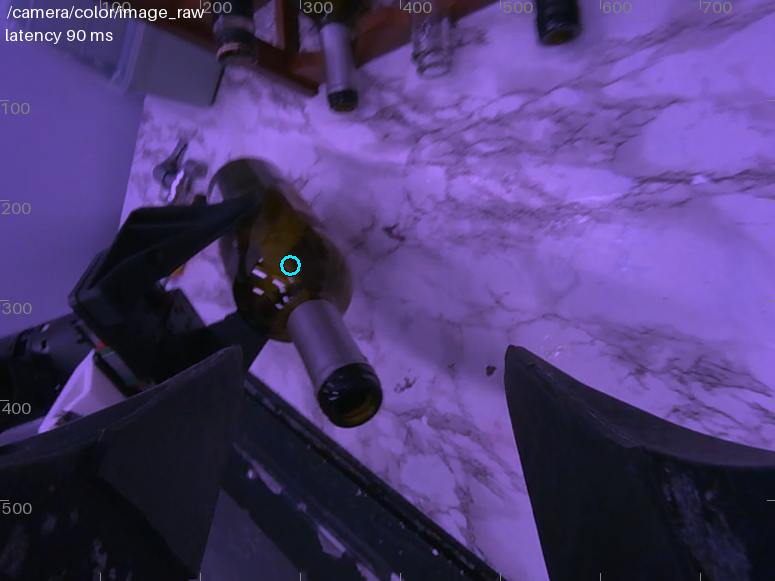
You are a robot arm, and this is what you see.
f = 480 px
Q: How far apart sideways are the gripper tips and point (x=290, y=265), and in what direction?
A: About 0.050 m to the left, I think.
